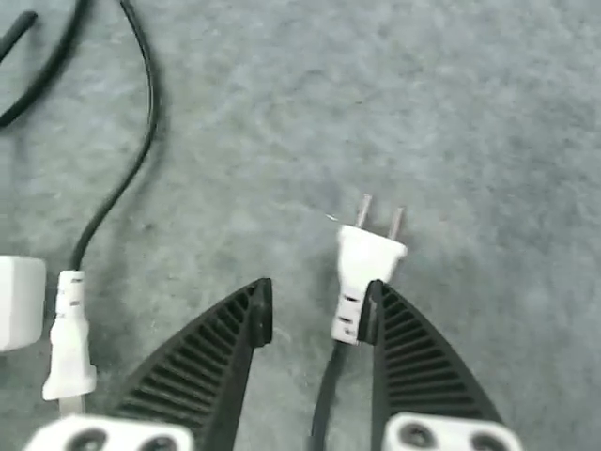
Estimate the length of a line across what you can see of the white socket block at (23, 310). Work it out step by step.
Real size ≈ 3.0 cm
Edges: (23, 256), (23, 347)
Size in pixels = 347 − 256 = 91 px
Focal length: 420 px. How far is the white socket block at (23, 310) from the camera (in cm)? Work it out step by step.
Distance = focal length × real size ÷ size in pixels = 420 × 3.0 ÷ 91 = 13.8 cm
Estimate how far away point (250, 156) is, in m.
0.177
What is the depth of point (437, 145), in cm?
18.5
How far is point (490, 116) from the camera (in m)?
0.191
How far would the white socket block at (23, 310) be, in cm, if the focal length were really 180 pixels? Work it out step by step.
Distance = focal length × real size ÷ size in pixels = 180 × 3.0 ÷ 91 = 5.9 cm
